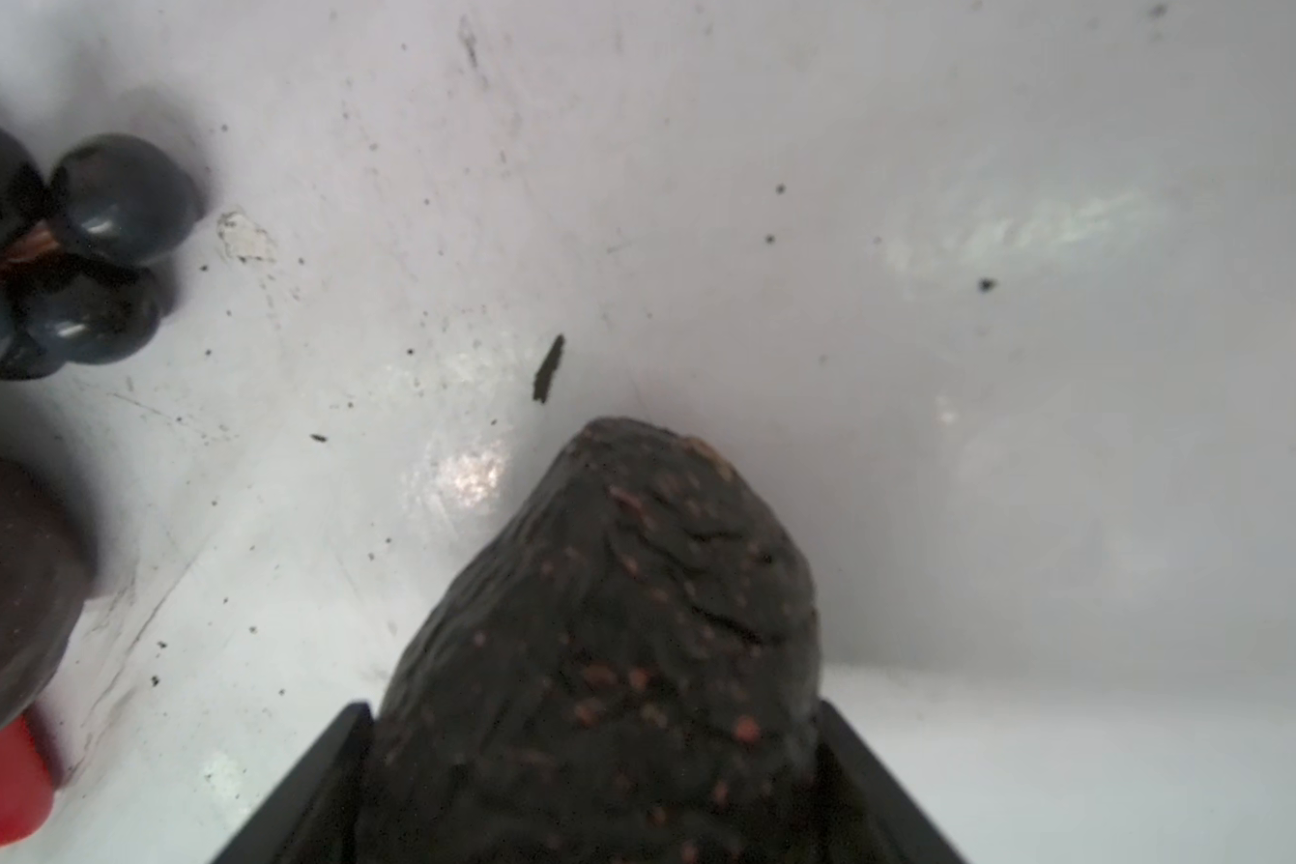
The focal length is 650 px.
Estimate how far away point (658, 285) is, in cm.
9.3
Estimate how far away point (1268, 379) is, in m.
0.08
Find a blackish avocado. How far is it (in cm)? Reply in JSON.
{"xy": [584, 833], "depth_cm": 6.4}
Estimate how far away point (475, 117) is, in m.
0.09
